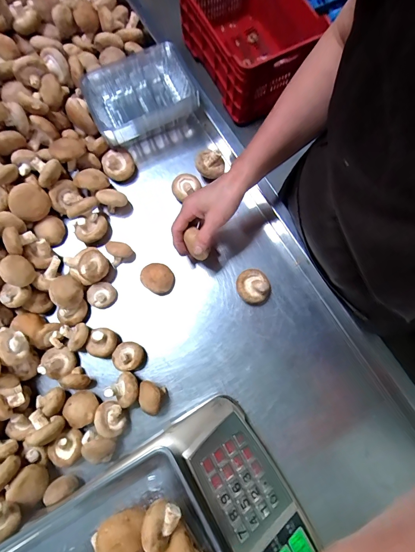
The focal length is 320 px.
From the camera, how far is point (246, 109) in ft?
4.74

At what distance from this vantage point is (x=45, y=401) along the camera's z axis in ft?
1.54

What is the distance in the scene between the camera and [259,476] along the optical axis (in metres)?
0.44

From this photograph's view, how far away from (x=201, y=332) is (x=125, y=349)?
121 mm

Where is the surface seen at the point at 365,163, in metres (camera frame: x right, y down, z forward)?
(0.131, -0.094, 0.267)

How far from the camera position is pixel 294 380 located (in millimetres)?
493

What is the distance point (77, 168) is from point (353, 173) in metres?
0.47

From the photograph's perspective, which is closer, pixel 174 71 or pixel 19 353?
pixel 19 353

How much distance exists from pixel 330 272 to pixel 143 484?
0.35 meters

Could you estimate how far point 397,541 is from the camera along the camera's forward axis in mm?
276

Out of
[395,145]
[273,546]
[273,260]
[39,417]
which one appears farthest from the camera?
[273,260]

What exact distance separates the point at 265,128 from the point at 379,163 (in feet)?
0.69

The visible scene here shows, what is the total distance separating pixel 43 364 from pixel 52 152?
329 millimetres

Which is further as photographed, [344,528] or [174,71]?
[174,71]

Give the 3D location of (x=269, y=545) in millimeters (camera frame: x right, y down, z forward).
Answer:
(77, 337, 403)

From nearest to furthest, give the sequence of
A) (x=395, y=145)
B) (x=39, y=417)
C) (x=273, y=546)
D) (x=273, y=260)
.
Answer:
(x=395, y=145), (x=273, y=546), (x=39, y=417), (x=273, y=260)

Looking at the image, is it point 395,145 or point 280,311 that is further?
point 280,311

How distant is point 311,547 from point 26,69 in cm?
80.3

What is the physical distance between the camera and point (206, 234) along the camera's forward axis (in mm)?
439

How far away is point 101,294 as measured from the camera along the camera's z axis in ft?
1.68

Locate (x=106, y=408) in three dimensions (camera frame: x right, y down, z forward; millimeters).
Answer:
(-148, 194, 470)

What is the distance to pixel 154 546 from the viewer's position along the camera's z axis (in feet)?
1.01

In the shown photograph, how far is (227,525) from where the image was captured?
1.280ft
